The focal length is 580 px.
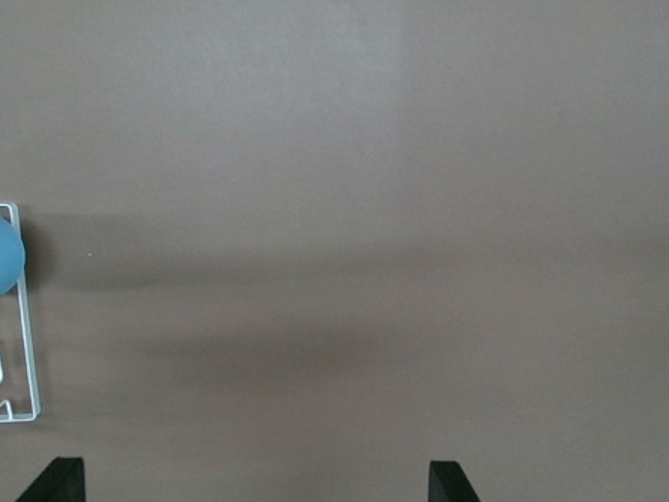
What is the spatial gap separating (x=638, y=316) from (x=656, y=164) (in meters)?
0.160

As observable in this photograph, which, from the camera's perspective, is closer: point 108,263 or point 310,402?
point 108,263

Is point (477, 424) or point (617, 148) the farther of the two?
point (477, 424)

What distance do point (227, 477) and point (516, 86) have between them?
504 mm

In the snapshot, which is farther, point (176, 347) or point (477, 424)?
point (477, 424)

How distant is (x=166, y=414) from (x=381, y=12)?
0.459 m

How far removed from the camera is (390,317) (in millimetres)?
610

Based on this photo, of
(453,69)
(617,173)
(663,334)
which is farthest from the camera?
(663,334)

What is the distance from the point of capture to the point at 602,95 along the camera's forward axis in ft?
1.925

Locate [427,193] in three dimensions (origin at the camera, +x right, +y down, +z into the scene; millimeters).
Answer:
(92, -58, 589)

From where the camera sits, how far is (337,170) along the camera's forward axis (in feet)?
1.886

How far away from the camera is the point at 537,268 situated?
0.616 meters

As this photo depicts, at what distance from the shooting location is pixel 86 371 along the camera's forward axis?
590mm

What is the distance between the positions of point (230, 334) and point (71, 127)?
25.7cm

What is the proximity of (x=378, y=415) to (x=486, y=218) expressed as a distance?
237 mm

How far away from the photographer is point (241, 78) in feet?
1.800

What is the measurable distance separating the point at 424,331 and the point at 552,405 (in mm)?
169

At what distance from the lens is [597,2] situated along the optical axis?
0.568m

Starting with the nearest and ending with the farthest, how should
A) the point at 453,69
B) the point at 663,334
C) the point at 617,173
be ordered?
the point at 453,69 → the point at 617,173 → the point at 663,334

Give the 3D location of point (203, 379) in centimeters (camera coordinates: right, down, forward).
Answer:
(-13.8, 13.5, 60.4)

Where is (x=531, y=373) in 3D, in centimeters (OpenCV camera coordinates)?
(21.0, 13.2, 63.8)

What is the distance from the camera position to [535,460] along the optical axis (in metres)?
0.660

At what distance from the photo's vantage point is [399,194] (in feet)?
1.922
